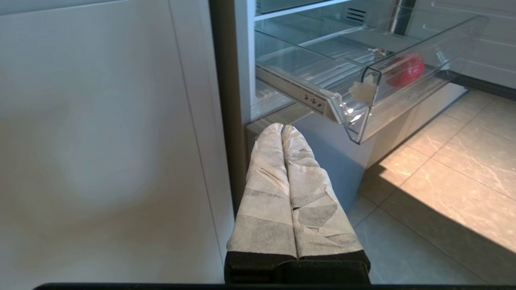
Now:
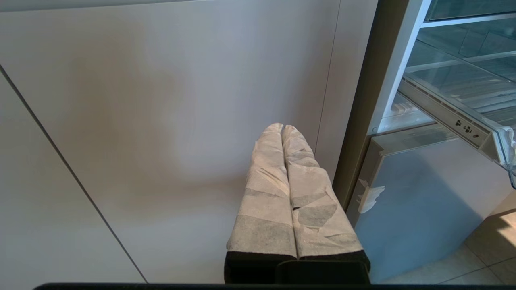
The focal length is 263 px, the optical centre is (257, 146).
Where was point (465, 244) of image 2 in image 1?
[360, 194]
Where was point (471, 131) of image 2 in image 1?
[315, 102]
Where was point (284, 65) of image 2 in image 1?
[130, 74]
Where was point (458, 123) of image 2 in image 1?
[306, 97]
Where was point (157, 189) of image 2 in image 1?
[20, 244]
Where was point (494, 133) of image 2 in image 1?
[328, 100]
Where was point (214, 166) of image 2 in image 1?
[89, 197]
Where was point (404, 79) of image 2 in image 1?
[260, 67]
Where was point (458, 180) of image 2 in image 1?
[331, 144]
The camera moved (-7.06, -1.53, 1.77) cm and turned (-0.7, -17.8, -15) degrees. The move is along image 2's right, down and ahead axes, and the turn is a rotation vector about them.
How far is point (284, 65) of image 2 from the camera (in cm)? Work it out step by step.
Match in image 1: (130, 74)
Lens distortion: small
With the camera's turn undone = (130, 74) rotated by (0.7, 17.8, 15) degrees = (240, 59)
Shift in x = 240 − 284 = -44 px
Pixels from centre = 240 − 257 = -17 px
Depth = (focal length × move right − pixels from centre × move ahead) / shift = (263 × (-7.06) − (-17) × 1.77) / (-44) = (-1856.78 − (-30.09)) / (-44) = -1826.69 / (-44) = 41.5 cm
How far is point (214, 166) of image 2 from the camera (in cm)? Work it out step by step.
Match in image 1: (89, 197)
Lens distortion: small
With the camera's turn undone = (89, 197) rotated by (0.7, 17.8, 15) degrees = (181, 158)
Shift in x = 181 − 214 = -33 px
Pixels from centre = 181 − 257 = -76 px
Depth = (focal length × move right − pixels from centre × move ahead) / shift = (263 × (-7.06) − (-76) × 1.77) / (-33) = (-1856.78 − (-134.52)) / (-33) = -1722.26 / (-33) = 52.2 cm
